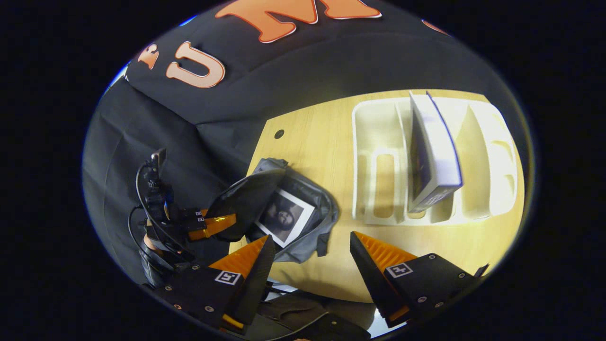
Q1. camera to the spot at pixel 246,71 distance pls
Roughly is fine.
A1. The spot at pixel 246,71 lies at roughly 39 centimetres from the camera.

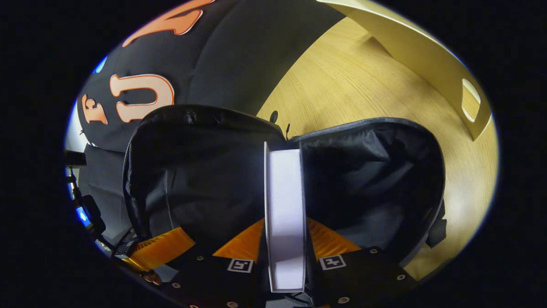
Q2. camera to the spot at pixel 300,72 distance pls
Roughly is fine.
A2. The spot at pixel 300,72 lies at roughly 42 centimetres from the camera.

